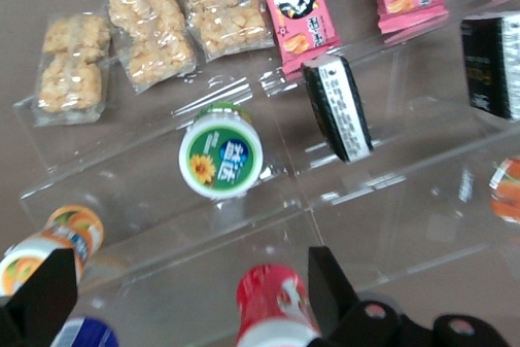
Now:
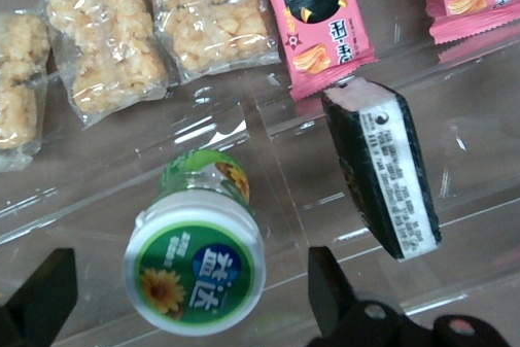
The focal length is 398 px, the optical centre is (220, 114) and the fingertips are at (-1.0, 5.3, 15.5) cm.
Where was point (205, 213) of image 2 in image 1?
[227, 121]
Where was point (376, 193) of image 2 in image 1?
[330, 118]
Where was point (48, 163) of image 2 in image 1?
[107, 124]
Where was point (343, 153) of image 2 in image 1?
[313, 99]
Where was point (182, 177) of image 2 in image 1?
[210, 113]
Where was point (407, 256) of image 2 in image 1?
[352, 160]
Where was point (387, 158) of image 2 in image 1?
[337, 96]
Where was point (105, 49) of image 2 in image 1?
[152, 38]
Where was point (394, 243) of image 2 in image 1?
[343, 151]
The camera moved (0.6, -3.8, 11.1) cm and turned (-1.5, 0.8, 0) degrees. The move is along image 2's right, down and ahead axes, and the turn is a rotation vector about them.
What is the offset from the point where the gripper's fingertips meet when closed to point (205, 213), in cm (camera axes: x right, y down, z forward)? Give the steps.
In image 1: (227, 121)
Lens distortion: small
Without the rotation = (227, 121) rotated by (1.5, -0.8, 0) degrees = (221, 111)
Shift in y = 111 - 213 = -102 px
Pixels from centre = 111 - 114 = -3 px
Depth = (focal length * move down - pixels from centre * move ahead) / shift = (398 * (-3.8) - (-3) * 11.1) / (-102) = (-1512.4 - (-33.3)) / (-102) = -1479.1 / (-102) = 14.5 cm
Right of the camera = (x - centre x) * depth / focal length = (205 - 220) * 14.5 / 398 = -0.5 cm
Down from the camera = (y - centre y) * depth / focal length = (213 - 114) * 14.5 / 398 = 3.6 cm
Offset = (right, down, depth) - fingertips = (-0.5, 3.6, 14.5) - (-1.0, 5.3, 15.5) = (0.5, -1.7, -1.0) cm
Between the fingers? no
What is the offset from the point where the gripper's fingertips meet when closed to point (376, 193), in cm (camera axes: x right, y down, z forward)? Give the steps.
In image 1: (330, 118)
Lens distortion: small
Without the rotation = (330, 118) rotated by (1.5, -0.8, 0) degrees = (324, 108)
Shift in y = 108 - 193 = -85 px
Pixels from centre = 108 - 114 = -6 px
Depth = (focal length * move down - pixels from centre * move ahead) / shift = (398 * (-3.8) - (-6) * 11.1) / (-85) = (-1512.4 - (-66.6)) / (-85) = -1445.8 / (-85) = 17.0 cm
Right of the camera = (x - centre x) * depth / focal length = (376 - 220) * 17.0 / 398 = 6.7 cm
Down from the camera = (y - centre y) * depth / focal length = (193 - 114) * 17.0 / 398 = 3.4 cm
Offset = (right, down, depth) - fingertips = (6.7, 3.4, 17.0) - (-1.0, 5.3, 15.5) = (7.7, -1.9, 1.5) cm
Between the fingers? no
